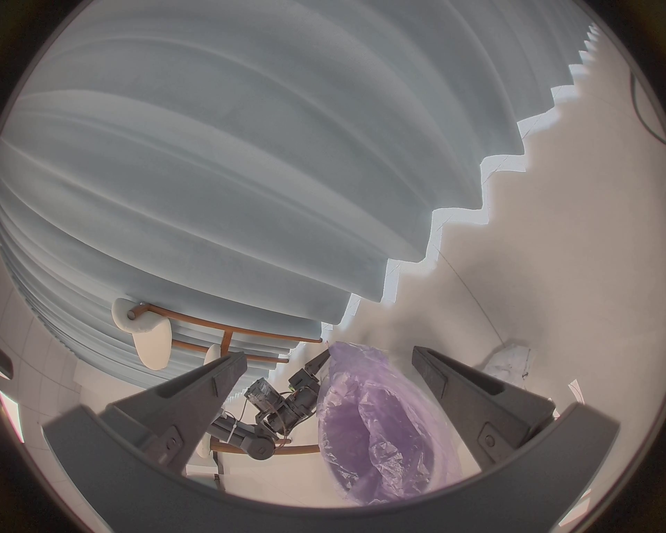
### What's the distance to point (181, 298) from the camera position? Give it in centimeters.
46.8 cm

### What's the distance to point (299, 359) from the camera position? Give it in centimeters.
84.9 cm

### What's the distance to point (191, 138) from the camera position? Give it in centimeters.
19.4 cm

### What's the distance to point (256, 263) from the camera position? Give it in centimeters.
48.0 cm

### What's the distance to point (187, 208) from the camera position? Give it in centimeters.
27.0 cm

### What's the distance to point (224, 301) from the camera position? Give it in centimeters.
54.4 cm

